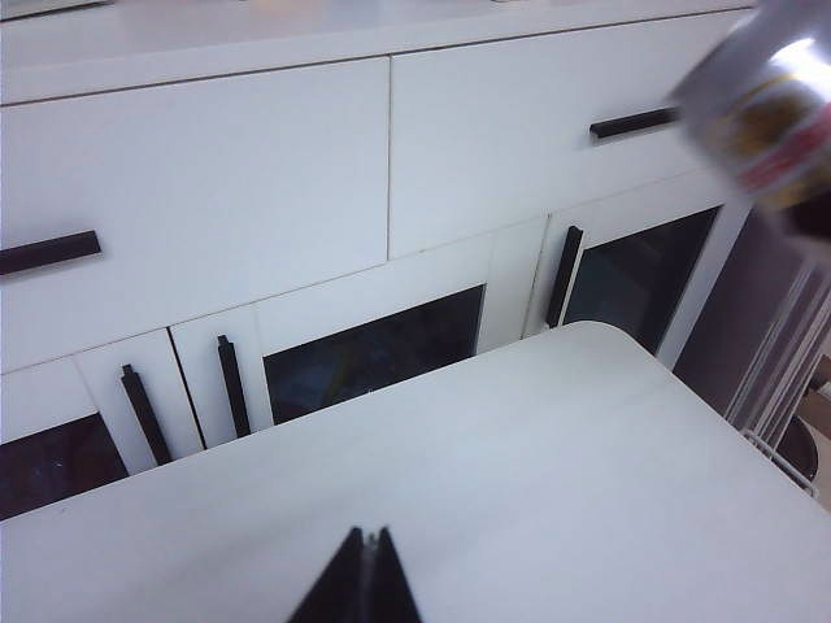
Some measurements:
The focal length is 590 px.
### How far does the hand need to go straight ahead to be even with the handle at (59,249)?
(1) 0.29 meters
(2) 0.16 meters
(1) 0.29 meters

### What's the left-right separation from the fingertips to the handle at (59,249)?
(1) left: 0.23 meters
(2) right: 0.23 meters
(1) left: 0.23 meters

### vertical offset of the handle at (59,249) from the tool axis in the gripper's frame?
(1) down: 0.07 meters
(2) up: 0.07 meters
(1) down: 0.07 meters

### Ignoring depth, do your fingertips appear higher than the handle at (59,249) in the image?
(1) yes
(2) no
(2) no

